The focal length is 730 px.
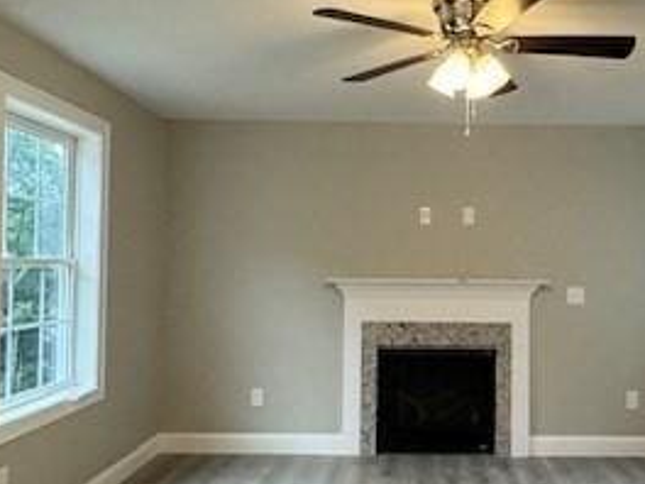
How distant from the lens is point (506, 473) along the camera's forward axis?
4.63 meters

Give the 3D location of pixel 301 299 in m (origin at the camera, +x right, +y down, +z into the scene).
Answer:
(-0.12, 0.41, 5.25)

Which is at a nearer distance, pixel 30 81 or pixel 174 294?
pixel 30 81

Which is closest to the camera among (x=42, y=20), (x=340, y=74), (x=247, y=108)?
(x=42, y=20)

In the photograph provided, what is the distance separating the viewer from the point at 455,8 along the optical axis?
2564 mm

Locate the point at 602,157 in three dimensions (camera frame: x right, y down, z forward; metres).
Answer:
(2.04, -0.61, 5.07)

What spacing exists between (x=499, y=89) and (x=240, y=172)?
283cm

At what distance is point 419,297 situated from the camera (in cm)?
515

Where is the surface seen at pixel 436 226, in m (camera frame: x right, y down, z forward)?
(0.84, -0.11, 5.20)

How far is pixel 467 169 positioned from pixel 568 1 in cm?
252

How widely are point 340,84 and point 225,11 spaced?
4.00 feet

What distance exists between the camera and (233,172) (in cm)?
533

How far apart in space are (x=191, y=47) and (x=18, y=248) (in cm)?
132

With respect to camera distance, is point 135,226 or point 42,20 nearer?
point 42,20

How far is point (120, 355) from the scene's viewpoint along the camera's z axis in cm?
468

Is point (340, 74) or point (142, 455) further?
point (142, 455)

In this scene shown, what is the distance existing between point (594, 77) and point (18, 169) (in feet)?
9.73

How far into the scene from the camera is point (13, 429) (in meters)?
3.44

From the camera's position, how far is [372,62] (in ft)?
12.0

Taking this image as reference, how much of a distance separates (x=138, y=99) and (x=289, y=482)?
255 cm

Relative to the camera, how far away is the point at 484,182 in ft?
16.9

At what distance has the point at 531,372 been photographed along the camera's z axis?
5.05 m

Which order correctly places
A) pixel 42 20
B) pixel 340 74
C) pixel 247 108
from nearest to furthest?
pixel 42 20
pixel 340 74
pixel 247 108
